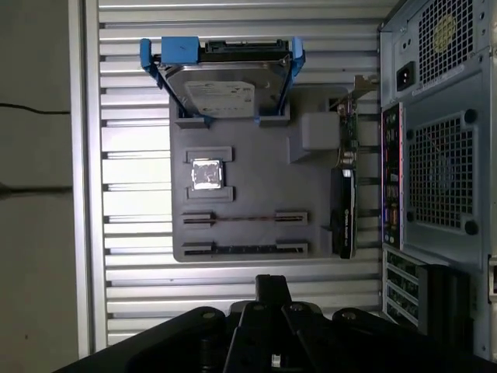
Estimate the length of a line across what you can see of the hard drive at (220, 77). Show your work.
Physical size ≈ 11.1 cm
Endpoints: (153, 77), (294, 79)
Size in the image = √((294 - 153)² + (79 - 77)²) = 141 px
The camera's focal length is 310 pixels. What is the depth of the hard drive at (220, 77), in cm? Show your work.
Distance = focal length × physical size / size in the image = 310 × 11.1 / 141 = 24.4 cm
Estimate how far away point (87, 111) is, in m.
0.376
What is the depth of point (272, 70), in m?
0.230
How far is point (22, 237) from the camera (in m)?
1.168
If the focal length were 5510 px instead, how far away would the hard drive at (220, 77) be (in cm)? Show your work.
Distance = focal length × physical size / size in the image = 5510 × 11.1 / 141 = 433.8 cm
